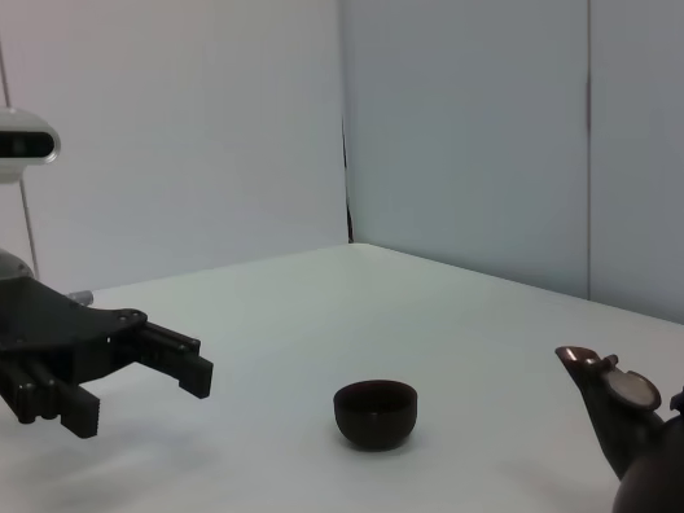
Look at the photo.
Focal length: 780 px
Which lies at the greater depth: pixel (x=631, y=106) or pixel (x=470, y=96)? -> Pixel (x=470, y=96), it's more distant.
